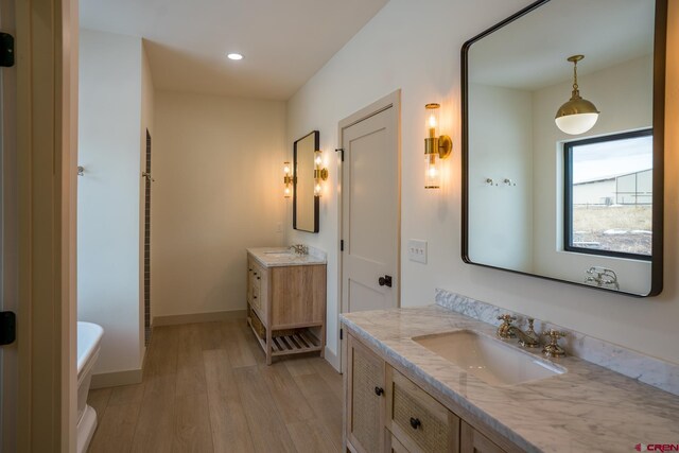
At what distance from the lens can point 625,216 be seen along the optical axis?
3.98 feet

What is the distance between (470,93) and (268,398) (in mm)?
2430

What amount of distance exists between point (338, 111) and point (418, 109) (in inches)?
48.9

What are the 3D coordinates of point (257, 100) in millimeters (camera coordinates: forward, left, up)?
(4973, 1042, 1600)

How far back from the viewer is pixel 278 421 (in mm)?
2570

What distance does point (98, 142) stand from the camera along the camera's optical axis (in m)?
3.03

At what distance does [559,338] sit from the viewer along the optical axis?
1.40 metres

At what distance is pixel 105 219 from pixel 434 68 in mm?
2637

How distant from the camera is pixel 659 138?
1120 millimetres

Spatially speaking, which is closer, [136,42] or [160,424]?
[160,424]

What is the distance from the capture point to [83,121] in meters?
2.99

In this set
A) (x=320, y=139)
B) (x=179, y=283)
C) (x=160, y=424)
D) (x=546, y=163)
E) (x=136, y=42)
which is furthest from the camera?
(x=179, y=283)

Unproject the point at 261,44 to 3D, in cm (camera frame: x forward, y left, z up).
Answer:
(329, 65, 153)

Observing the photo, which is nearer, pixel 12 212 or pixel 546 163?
pixel 12 212

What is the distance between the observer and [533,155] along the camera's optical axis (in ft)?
4.99

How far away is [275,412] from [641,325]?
224cm

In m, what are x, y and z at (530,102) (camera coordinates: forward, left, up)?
(1.53, -0.75, 0.48)

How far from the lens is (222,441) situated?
235 cm

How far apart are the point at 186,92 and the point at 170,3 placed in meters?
2.14

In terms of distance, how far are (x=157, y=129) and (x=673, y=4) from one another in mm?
4654

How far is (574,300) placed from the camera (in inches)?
54.2

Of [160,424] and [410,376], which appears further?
[160,424]

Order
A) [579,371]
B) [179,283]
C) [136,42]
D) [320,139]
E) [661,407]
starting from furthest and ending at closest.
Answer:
1. [179,283]
2. [320,139]
3. [136,42]
4. [579,371]
5. [661,407]
